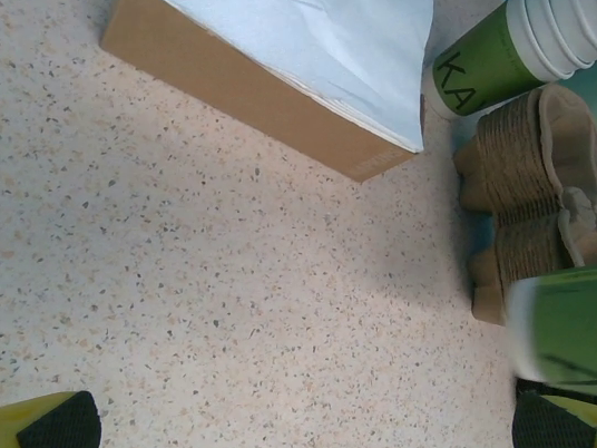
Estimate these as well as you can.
Would you need to subtract from the brown pulp carrier at <535, 179>'s x-coordinate to reach the centre's x? Yes.
Would turning the camera left reduce the error in centring the takeout coffee at <596, 330>? No.
